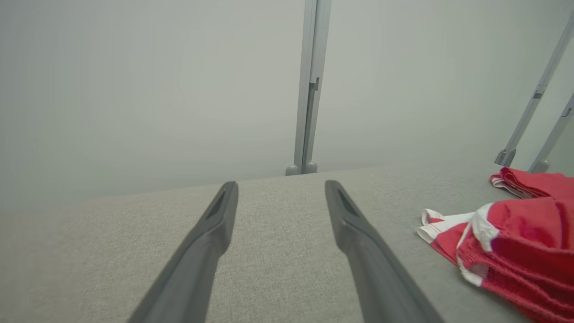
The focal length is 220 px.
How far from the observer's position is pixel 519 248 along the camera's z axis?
18.7 cm

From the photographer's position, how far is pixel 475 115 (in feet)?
2.794

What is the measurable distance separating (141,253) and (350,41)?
67.0 centimetres

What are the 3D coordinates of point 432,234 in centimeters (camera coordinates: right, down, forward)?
(17.0, 7.4, 25.5)

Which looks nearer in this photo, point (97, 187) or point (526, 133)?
point (97, 187)

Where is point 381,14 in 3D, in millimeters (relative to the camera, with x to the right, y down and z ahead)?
(258, -432, 589)

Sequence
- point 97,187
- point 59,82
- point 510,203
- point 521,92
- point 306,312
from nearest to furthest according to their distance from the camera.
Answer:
point 306,312, point 510,203, point 59,82, point 97,187, point 521,92

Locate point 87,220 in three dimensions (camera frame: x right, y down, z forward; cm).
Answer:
(-26.0, 6.4, 27.6)

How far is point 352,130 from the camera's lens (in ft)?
2.395

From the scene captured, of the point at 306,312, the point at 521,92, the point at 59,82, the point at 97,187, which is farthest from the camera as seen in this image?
the point at 521,92

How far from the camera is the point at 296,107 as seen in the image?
2.075 feet

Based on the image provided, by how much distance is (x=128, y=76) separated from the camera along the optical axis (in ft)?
1.576

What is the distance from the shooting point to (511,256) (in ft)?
0.631

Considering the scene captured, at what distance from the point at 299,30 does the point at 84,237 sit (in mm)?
591

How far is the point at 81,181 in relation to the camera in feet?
1.785

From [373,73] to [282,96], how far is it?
0.295 meters

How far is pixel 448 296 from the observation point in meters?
0.195

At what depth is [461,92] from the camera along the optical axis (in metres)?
0.782

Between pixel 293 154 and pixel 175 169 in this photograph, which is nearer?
pixel 175 169

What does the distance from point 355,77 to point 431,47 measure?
0.884 feet

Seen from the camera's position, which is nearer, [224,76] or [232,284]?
[232,284]

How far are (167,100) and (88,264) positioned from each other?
1.378ft

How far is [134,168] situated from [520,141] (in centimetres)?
152.4
